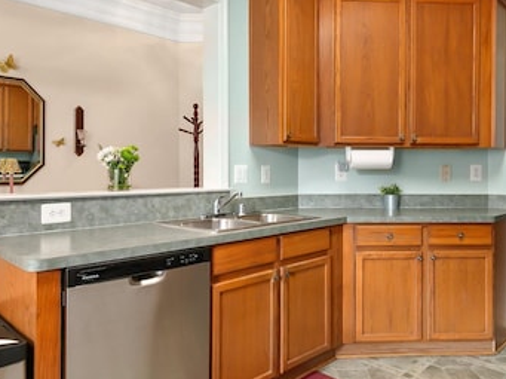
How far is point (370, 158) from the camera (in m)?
3.137
